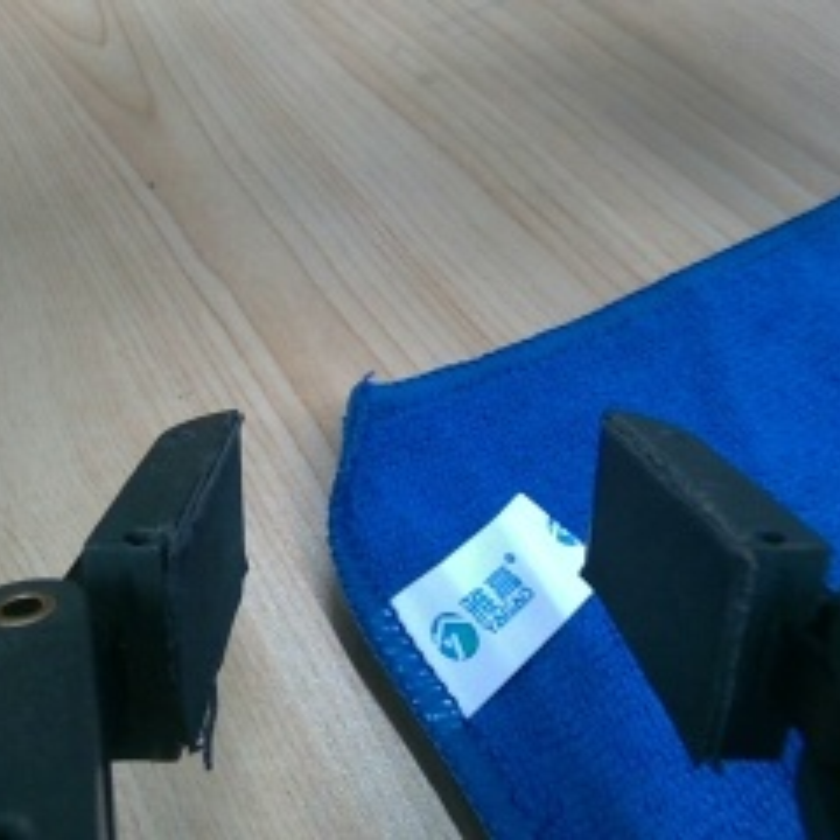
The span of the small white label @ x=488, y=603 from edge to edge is 2.1 centimeters.
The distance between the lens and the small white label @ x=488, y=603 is 12.8 centimeters.
